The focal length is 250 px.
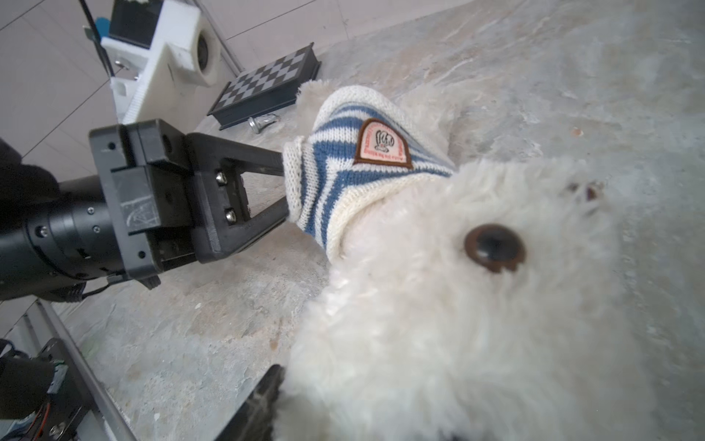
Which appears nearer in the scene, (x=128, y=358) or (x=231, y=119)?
(x=128, y=358)

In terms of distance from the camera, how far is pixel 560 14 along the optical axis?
1.018 ft

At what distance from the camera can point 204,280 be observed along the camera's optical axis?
0.34 m

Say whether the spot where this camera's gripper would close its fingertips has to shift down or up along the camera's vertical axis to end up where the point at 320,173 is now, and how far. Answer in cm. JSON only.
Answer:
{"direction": "up", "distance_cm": 8.5}

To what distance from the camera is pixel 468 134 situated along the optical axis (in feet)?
0.90

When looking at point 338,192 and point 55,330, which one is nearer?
point 338,192

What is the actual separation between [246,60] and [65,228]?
804 millimetres

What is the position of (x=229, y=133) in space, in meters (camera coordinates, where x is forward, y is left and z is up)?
(0.544, 0.244, 0.215)

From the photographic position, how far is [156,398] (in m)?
0.27

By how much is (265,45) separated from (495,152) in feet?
2.29

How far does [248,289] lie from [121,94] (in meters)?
0.21

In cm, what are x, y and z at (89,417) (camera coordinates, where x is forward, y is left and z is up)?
(29.7, 30.3, -20.2)

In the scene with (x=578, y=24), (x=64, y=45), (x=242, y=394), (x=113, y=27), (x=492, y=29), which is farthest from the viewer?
(x=64, y=45)

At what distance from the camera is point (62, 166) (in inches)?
20.68

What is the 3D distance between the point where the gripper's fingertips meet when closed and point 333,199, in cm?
8.0

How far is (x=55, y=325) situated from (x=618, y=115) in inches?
32.30

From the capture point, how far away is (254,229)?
14.3cm

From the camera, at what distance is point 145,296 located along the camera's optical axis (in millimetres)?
373

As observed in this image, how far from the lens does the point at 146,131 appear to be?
11.0 cm

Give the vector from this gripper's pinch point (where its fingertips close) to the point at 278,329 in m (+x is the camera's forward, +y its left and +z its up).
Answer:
(0.157, 0.061, -0.036)

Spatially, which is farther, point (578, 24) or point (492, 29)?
point (492, 29)

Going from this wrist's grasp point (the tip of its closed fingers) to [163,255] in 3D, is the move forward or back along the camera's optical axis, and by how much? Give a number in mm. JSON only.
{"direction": "forward", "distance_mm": 24}

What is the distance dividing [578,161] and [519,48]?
18.7 cm

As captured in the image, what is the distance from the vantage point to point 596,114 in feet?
0.75

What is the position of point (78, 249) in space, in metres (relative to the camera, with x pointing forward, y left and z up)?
(0.130, 0.138, -0.005)

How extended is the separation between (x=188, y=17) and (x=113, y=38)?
0.04 m

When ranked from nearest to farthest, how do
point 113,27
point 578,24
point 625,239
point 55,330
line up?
point 113,27
point 625,239
point 578,24
point 55,330
